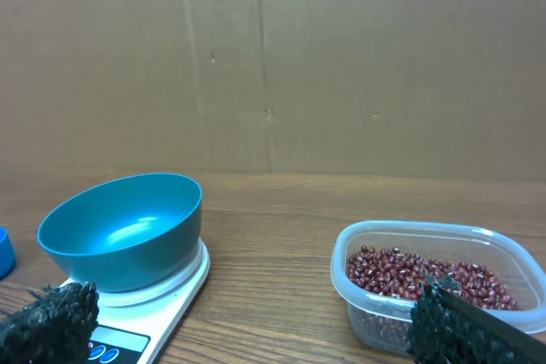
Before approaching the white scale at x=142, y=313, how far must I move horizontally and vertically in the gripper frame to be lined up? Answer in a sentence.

It's 114 mm left and 178 mm down.

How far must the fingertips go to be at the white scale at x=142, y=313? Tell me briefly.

Something like 266 mm.

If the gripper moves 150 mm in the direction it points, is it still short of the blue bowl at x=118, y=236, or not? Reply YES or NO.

YES.

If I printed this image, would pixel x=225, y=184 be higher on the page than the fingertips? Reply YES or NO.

YES.

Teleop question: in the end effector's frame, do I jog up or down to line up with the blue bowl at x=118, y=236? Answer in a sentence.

Shift down.

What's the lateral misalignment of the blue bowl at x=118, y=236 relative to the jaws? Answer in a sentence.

That's 177 mm left.

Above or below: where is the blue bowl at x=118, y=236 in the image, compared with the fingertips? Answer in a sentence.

The blue bowl at x=118, y=236 appears above the fingertips in the image.

